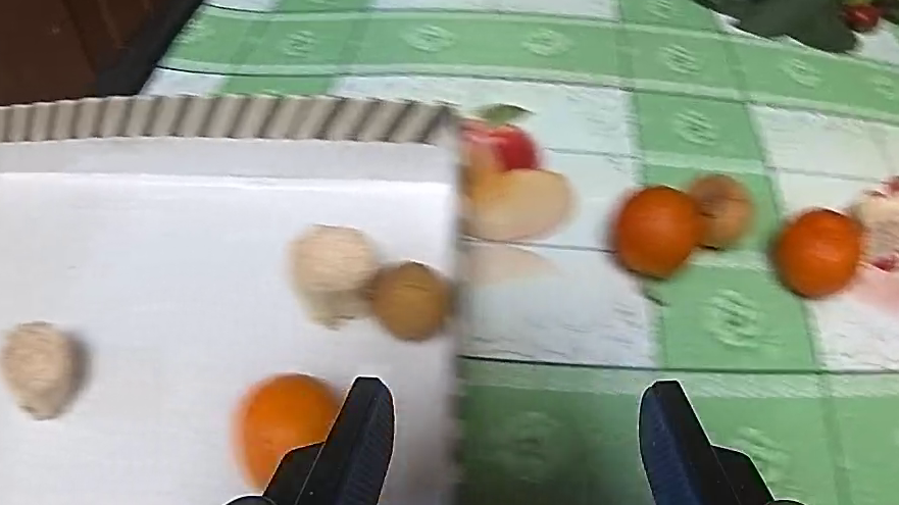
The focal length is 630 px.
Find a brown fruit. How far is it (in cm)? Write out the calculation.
Pixel: (410, 301)
Edge pixels: (383, 328), (438, 272)
Span in pixels = √((438 - 383)² + (328 - 272)²) = 78 px
Actual span ≈ 2.3 cm
Distance = focal length · actual span / span in pixels = 630 · 2.3 / 78 = 18.6 cm
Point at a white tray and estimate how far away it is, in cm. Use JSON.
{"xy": [165, 214], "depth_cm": 21.2}
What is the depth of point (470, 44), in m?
0.300
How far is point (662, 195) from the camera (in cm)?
20.2
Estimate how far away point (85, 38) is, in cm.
111.3
